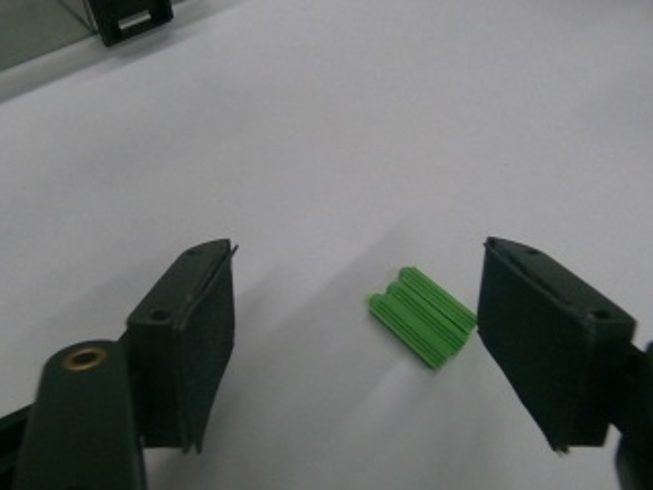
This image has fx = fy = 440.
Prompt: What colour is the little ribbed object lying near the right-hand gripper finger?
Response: Bright green

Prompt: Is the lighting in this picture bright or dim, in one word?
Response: Dim

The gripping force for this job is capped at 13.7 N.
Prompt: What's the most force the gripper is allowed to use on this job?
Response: The gripper may use at most 13.7 N of force.

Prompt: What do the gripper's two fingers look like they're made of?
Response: They seem to be made of dark plastic or rubber.

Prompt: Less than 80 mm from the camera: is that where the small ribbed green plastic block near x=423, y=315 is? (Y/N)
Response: N.

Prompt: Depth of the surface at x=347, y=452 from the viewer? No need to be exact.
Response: 107 mm.

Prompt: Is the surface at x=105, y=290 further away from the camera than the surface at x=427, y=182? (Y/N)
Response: N.

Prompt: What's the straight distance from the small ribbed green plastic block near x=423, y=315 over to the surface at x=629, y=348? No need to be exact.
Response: 63 mm.

